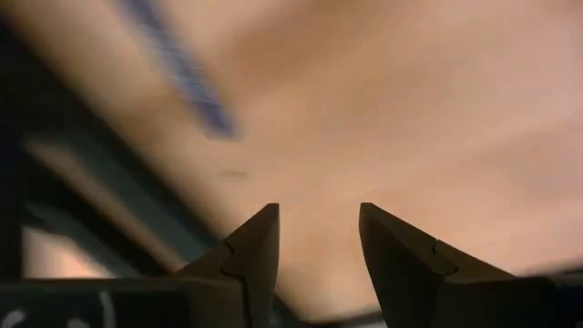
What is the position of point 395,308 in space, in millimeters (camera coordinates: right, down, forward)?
(27, 37, 77)

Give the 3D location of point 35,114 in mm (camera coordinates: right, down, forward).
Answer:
(-105, -21, 118)

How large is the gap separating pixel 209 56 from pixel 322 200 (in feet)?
0.284

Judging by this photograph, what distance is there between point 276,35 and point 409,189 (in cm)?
9.4

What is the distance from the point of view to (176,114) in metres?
0.132

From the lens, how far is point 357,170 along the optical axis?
14.1cm

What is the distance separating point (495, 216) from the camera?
0.492 ft

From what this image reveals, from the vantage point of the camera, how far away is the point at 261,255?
0.071m

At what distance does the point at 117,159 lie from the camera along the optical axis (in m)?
0.136

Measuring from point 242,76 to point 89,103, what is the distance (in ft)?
0.233

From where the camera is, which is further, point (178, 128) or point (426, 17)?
point (178, 128)

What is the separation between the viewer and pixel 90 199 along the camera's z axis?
0.470 feet

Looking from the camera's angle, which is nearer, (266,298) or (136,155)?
(266,298)

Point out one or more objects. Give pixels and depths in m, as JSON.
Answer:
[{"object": "stray pen", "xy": [183, 73], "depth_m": 0.120}]

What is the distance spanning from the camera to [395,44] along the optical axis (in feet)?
0.351

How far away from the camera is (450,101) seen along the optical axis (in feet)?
0.386

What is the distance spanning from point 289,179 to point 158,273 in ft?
0.330

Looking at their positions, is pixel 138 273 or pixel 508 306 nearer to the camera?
pixel 508 306
